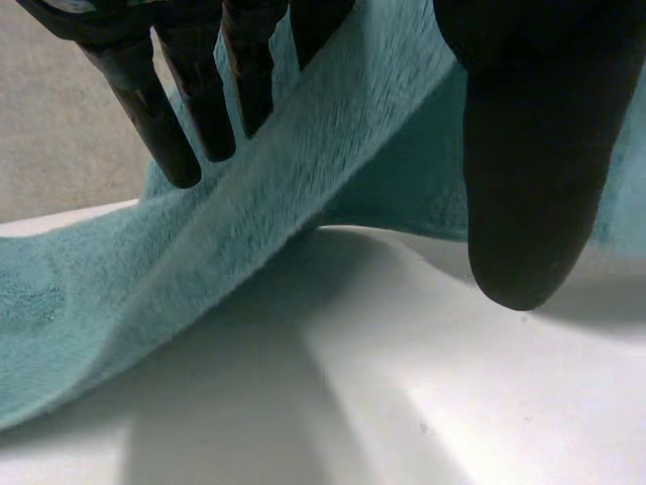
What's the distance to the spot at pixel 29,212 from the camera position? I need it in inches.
24.3
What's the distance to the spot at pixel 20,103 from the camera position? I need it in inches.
22.4
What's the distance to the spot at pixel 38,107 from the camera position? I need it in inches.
22.7
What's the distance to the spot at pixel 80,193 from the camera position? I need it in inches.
24.8
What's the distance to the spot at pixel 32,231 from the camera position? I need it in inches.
21.6
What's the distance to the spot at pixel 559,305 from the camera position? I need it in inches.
9.3
